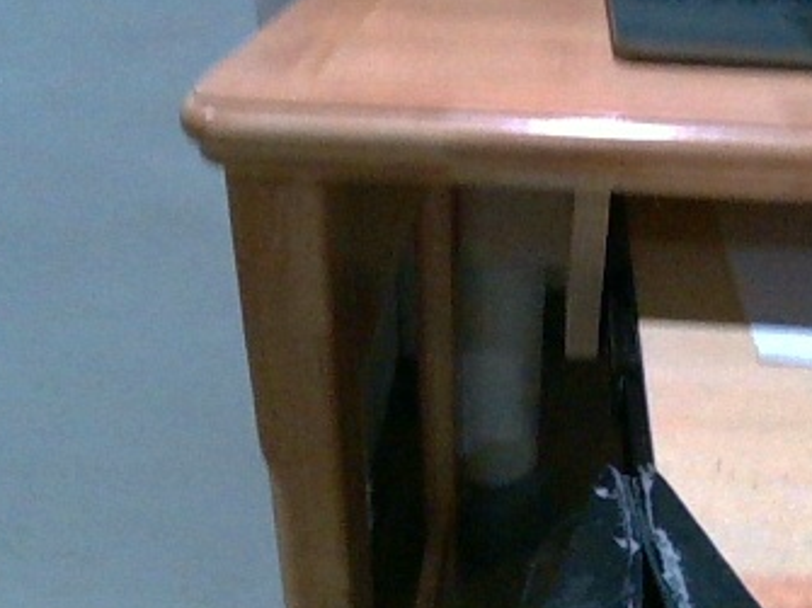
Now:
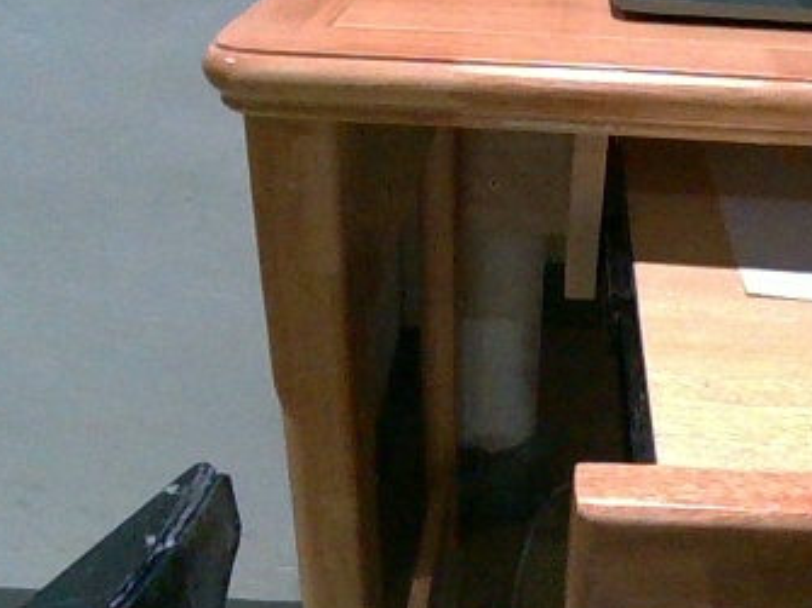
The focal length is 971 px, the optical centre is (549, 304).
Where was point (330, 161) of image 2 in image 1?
[316, 216]
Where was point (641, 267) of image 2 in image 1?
[646, 326]
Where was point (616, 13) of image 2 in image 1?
[618, 55]
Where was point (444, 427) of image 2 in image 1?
[443, 463]
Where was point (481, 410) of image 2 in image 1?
[480, 445]
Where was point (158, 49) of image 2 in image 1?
[144, 85]
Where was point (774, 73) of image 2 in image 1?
[785, 122]
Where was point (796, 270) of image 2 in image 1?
[811, 329]
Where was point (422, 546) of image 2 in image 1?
[421, 585]
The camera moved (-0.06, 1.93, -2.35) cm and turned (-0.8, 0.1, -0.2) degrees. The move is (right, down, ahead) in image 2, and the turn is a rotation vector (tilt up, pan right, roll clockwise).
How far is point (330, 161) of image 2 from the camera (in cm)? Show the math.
In image 1: (316, 216)
Lens distortion: small
With the camera's turn undone = (316, 216) rotated by (0.8, -0.1, 0.2) degrees = (314, 201)
Shift in y = 201 - 161 = 40 px
Pixels from centre = 201 - 304 = -103 px
Depth = (focal length * move down - pixels from centre * move ahead) / shift = (971 * 1.93 - (-103) * (-2.35)) / 40 = (1874.03 - 242.05) / 40 = 1631.98 / 40 = 40.8 cm
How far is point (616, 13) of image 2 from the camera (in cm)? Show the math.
In image 1: (618, 55)
Lens distortion: small
With the camera's turn undone = (618, 55) rotated by (0.8, -0.1, 0.2) degrees = (617, 41)
Shift in y = 41 - 13 = 28 px
Pixels from centre = 41 - 304 = -263 px
Depth = (focal length * move down - pixels from centre * move ahead) / shift = (971 * 1.93 - (-263) * (-2.35)) / 28 = (1874.03 - 618.05) / 28 = 1255.98 / 28 = 44.9 cm
